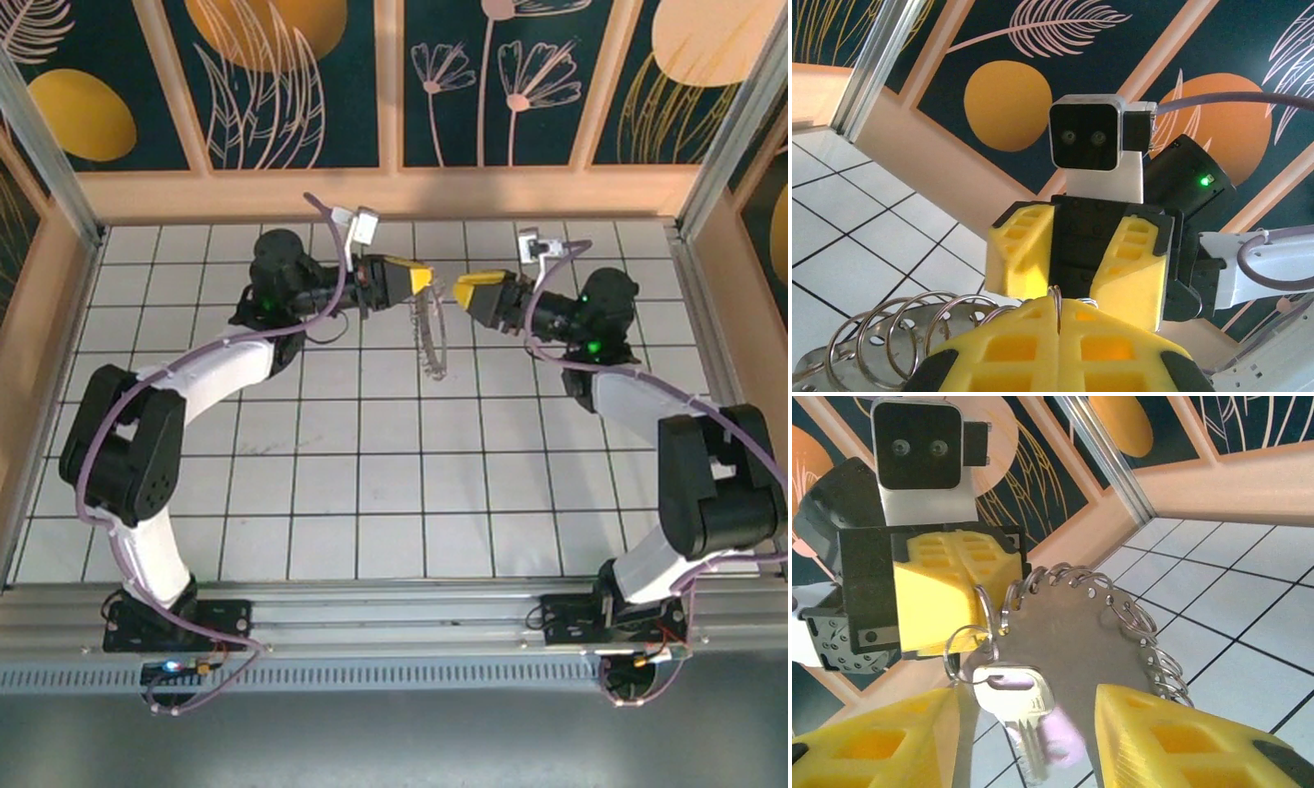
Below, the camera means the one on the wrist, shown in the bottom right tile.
1. what in-plane offset gets the end effector aligned with the key seen at [1016, 710] in the wrist cam view
[inches] Just the number. Positive means right and down.
-0.1, +0.7
2. What's the remaining forward stroke to the key seen at [1016, 710]? [inches] Just the number.
0.6
